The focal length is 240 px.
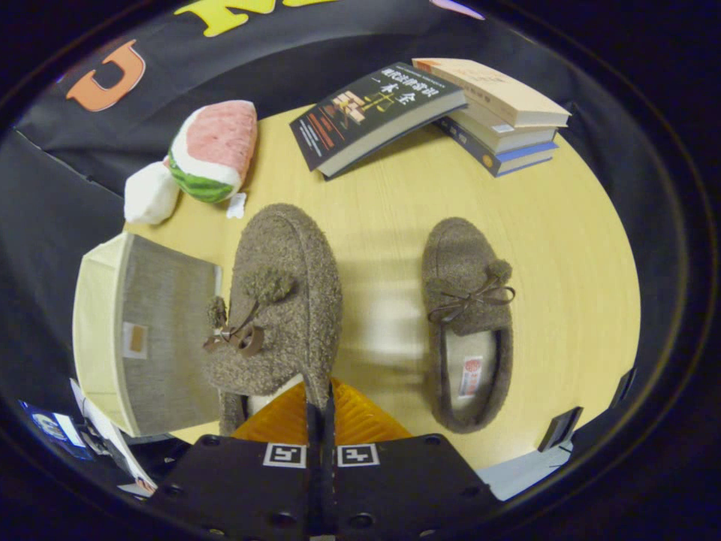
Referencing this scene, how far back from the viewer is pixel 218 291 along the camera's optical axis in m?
0.317

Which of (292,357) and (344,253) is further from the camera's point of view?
(344,253)

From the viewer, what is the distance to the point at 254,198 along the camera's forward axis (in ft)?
1.195

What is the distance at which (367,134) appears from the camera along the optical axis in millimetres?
273

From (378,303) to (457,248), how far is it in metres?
0.112

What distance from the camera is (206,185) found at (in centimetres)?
28.9

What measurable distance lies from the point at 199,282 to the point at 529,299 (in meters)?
0.437

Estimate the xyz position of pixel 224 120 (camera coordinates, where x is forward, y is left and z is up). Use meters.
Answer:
(0.302, 0.233, 0.319)

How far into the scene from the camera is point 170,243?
375 millimetres

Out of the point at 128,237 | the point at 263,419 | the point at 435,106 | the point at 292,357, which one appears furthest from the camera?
the point at 435,106

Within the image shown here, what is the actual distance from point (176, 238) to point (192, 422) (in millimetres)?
389

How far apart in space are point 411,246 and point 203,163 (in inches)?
13.18

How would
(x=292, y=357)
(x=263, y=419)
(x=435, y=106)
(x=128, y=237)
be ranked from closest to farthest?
1. (x=263, y=419)
2. (x=292, y=357)
3. (x=128, y=237)
4. (x=435, y=106)

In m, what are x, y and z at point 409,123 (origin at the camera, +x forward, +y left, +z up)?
(0.265, -0.075, 0.227)

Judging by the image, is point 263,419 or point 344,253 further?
point 344,253

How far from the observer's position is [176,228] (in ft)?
1.259

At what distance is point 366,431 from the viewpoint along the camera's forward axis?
3.17 inches

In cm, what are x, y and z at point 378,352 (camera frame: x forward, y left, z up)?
(25.2, -2.1, -10.3)

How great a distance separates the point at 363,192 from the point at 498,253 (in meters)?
0.205

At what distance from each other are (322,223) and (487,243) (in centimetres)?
21.3

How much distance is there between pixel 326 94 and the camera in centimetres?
46.0

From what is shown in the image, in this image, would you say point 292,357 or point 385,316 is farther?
point 385,316

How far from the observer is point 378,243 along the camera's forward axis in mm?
299
